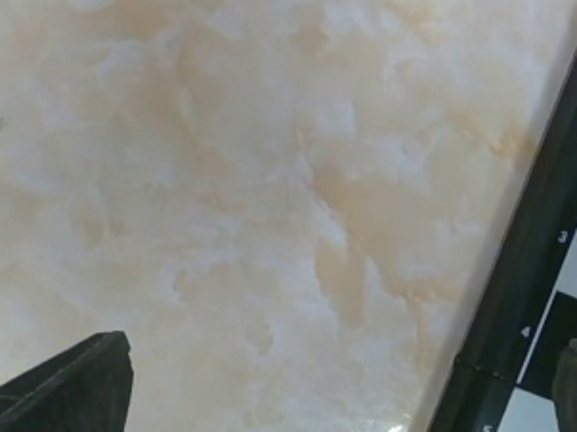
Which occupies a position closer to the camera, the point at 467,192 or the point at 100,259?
the point at 100,259

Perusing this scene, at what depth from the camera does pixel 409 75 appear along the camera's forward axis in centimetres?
23.5

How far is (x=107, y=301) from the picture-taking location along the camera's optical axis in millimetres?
219

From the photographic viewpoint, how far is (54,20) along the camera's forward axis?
0.707 ft

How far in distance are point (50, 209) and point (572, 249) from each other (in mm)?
157

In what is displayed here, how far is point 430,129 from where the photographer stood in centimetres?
23.6

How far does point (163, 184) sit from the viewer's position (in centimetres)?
22.1

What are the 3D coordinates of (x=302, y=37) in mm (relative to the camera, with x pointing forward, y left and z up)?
(229, -5, 53)

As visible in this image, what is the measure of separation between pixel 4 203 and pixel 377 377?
4.81 inches

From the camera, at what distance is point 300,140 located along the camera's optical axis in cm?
22.9

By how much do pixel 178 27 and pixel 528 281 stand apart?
0.425ft

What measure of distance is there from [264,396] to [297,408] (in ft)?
0.036

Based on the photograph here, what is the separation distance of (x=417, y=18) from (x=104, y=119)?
0.329 feet

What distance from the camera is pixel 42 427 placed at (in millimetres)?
109

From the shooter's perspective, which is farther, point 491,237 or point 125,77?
point 491,237

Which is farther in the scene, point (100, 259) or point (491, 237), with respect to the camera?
point (491, 237)

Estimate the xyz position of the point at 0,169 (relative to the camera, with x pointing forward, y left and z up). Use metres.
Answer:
(0.213, 0.080, 0.013)

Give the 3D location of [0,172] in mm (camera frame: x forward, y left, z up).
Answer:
(213, 80, 12)

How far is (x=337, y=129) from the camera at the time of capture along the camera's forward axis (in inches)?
9.09

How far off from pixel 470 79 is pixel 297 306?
0.091 meters

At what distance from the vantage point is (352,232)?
232mm
